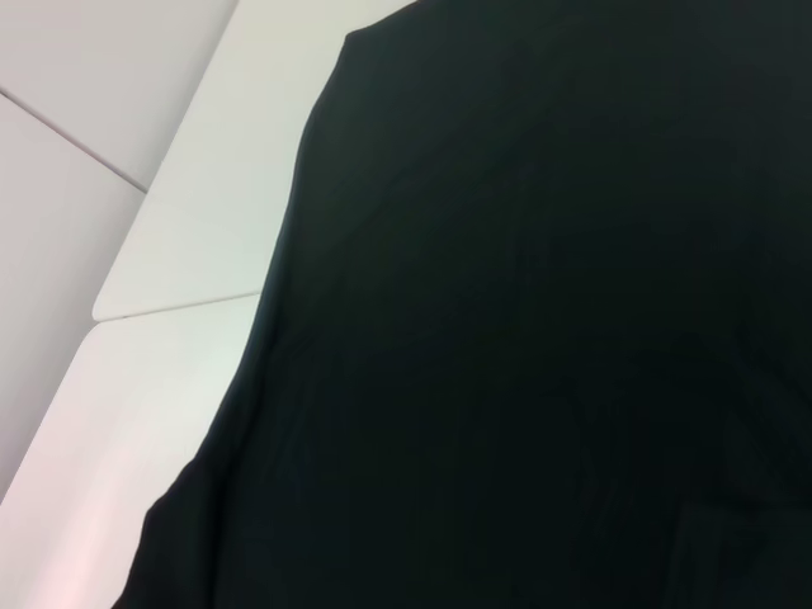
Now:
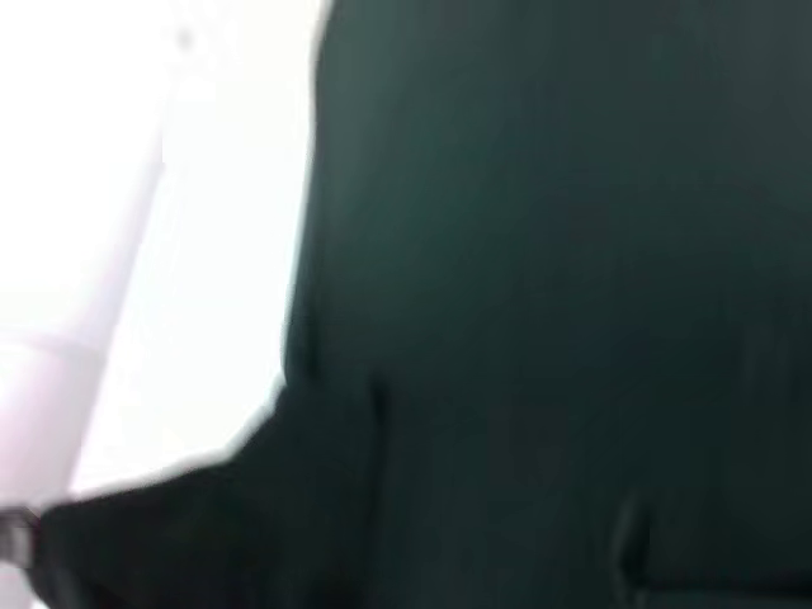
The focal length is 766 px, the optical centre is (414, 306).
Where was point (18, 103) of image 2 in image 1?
out of view
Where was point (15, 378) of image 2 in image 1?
out of view
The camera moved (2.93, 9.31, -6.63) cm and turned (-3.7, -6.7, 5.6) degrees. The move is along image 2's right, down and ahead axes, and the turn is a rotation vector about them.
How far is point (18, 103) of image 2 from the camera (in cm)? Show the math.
Same point in image 1: out of view, so can't triangulate
Estimated depth ≈ 87.2 cm
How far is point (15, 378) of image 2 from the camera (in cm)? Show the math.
Same point in image 1: out of view, so can't triangulate
Estimated depth ≈ 83.8 cm
